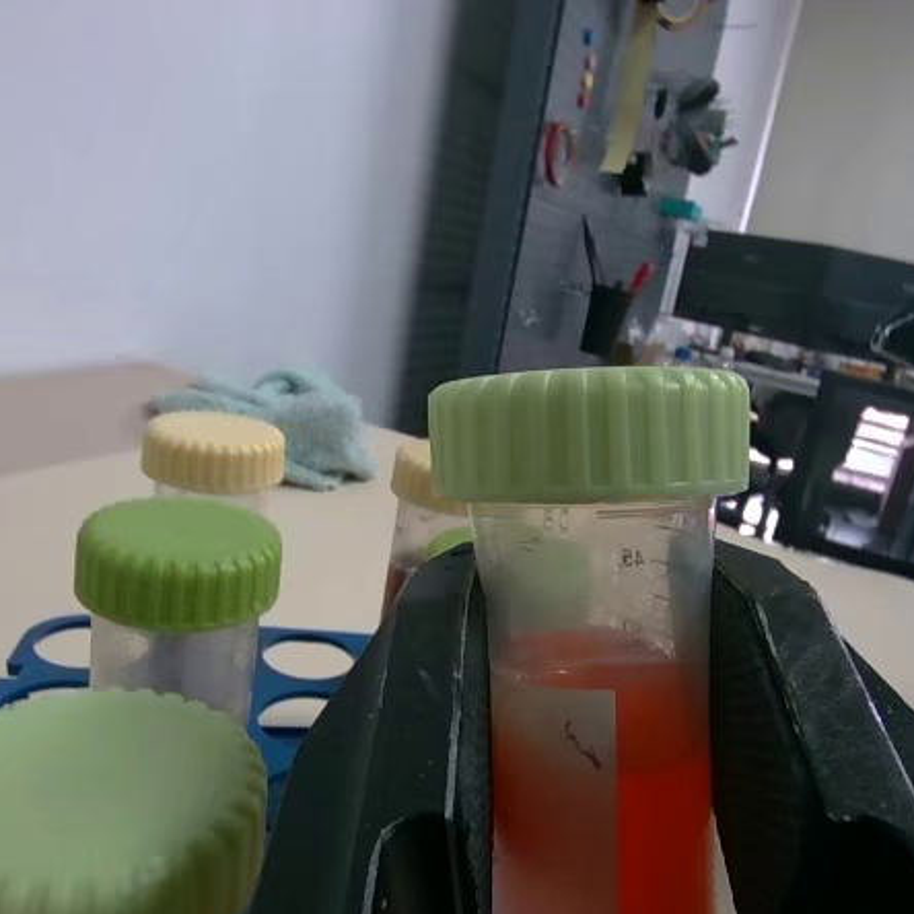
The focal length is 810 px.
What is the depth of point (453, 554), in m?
0.093
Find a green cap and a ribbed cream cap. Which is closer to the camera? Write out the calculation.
Green cap: pixel (165, 565), depth ≈ 13.1 cm
Ribbed cream cap: pixel (196, 451), depth ≈ 19.2 cm
Depths: 13.1 < 19.2
Closer: green cap
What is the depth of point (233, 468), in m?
0.195
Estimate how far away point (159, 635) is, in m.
0.134
